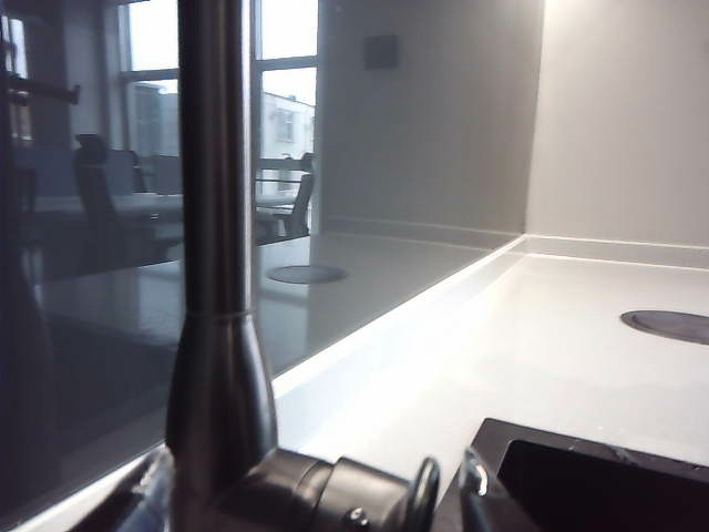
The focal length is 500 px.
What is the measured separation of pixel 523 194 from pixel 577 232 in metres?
0.159

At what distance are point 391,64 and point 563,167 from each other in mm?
813

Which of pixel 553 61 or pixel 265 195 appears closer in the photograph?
pixel 265 195

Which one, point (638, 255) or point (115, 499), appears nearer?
point (115, 499)

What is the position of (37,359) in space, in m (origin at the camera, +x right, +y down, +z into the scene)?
(-0.140, 0.039, 0.216)

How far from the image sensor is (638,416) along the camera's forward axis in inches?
16.63

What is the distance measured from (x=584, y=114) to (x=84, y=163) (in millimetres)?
1157

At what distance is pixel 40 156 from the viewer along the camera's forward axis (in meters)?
0.208

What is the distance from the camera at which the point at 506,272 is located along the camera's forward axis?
1.045 metres

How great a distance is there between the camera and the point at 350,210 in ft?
1.496

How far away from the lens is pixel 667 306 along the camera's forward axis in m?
0.797

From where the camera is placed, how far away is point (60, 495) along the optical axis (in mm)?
222

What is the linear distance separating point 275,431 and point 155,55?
192 mm

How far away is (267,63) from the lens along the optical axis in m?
0.333

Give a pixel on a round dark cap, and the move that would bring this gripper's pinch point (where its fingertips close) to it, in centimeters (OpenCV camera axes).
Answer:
(669, 324), offset (43.6, 4.2, 61.1)

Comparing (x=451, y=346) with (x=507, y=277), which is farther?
(x=507, y=277)

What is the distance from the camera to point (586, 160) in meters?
1.164

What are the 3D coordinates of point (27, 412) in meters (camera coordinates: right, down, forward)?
(-0.143, 0.062, 0.213)
